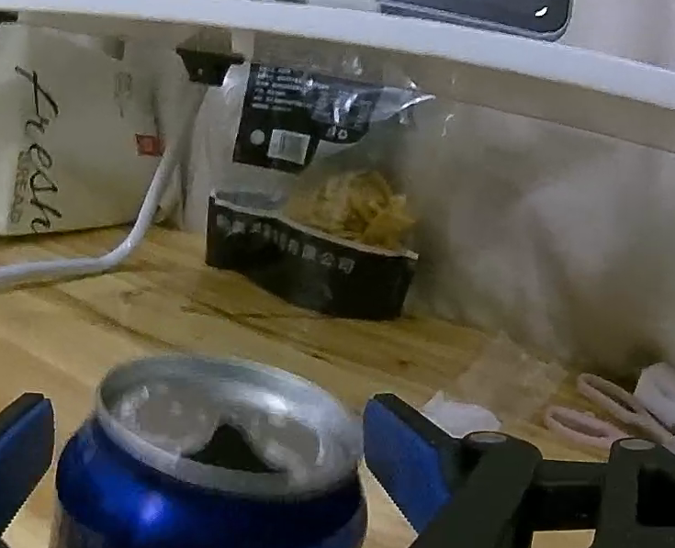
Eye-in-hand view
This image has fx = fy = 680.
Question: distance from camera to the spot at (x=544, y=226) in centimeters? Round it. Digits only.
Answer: 58

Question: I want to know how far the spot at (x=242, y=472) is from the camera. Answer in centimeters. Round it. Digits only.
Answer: 10

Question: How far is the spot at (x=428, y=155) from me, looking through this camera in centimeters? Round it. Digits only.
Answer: 59

